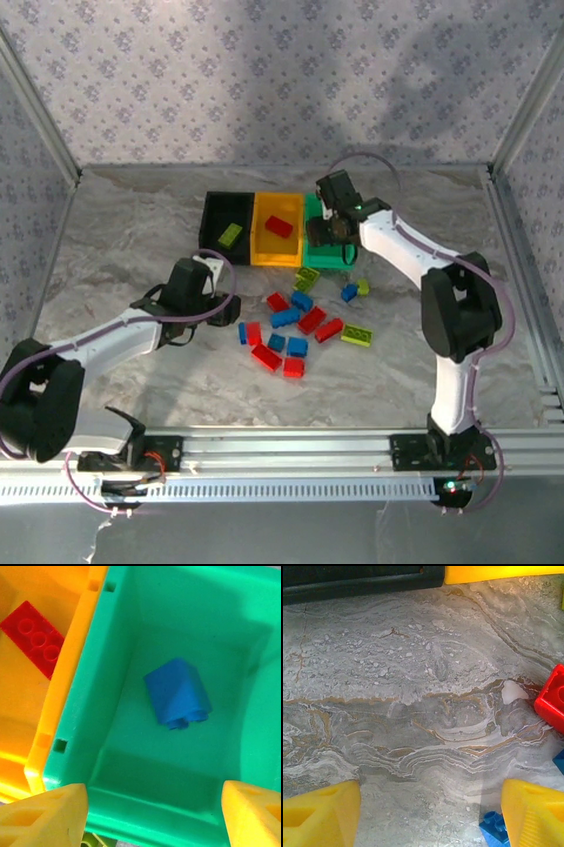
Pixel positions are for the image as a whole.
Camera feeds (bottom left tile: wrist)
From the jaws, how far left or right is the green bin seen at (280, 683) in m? 0.073 meters to the right
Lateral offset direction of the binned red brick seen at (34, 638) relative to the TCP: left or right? left
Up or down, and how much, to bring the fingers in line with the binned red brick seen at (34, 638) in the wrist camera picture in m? 0.044 meters up
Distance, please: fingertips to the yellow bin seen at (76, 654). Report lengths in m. 0.081 meters
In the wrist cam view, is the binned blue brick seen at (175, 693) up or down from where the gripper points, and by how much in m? 0.008 meters up
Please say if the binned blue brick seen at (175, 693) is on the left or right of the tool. right
